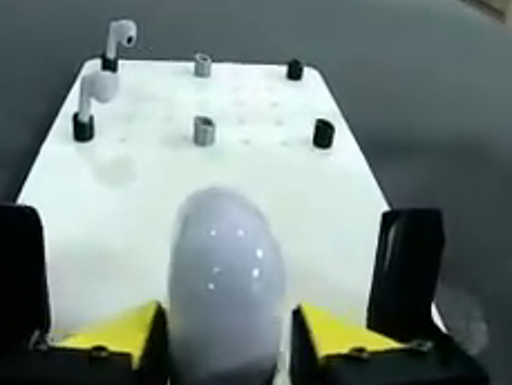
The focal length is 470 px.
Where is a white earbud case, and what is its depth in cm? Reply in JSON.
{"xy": [229, 278], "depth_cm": 8.3}
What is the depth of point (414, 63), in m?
0.374
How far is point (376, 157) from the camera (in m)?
0.242
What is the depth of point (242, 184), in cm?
20.4
